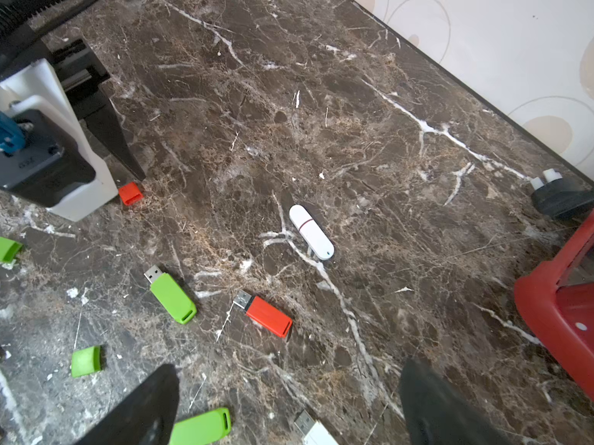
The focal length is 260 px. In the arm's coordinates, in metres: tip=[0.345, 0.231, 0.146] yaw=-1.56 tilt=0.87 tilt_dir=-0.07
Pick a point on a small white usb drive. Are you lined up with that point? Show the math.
Small white usb drive: at (319, 441)
Spot straight below the gripper: (277, 359)
Offset right in the picture ≈ 0.033 m
Offset up in the picture ≈ -0.051 m
Picture right, in the arm's axes = (cos(yaw), sin(yaw)) = (cos(-1.56), sin(-1.56)) = (0.011, -1.000)
Picture up, in the arm's axes = (-sin(yaw), cos(yaw)) = (1.000, 0.011)
Move = offset right · picture right + offset up · picture up = 0.033 · (0.011, -1.000) + (-0.051) · (1.000, 0.011) = (-0.051, -0.034) m
Target = tip + move = (0.345, 0.231) + (-0.051, -0.034) = (0.294, 0.197) m
Distance to move = √((-0.051)² + (-0.034)²) = 0.061 m
Lined up (within 0.02 m)? 0.061 ≥ 0.02, so no
